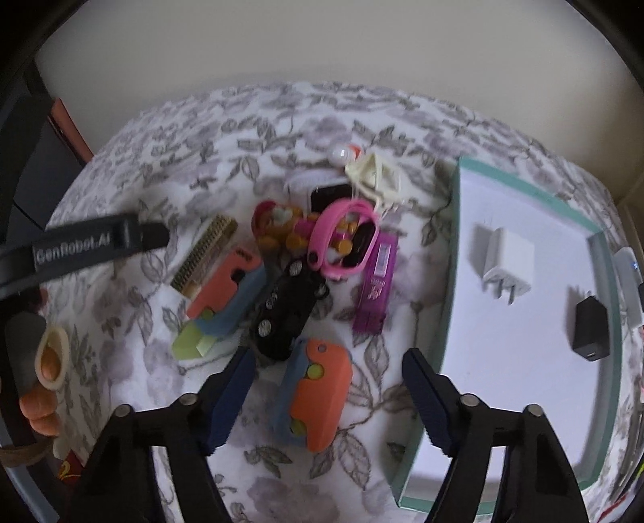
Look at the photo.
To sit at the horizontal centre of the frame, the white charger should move left.
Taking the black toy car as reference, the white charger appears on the right side in the photo.
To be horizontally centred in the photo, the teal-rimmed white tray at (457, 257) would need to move left.
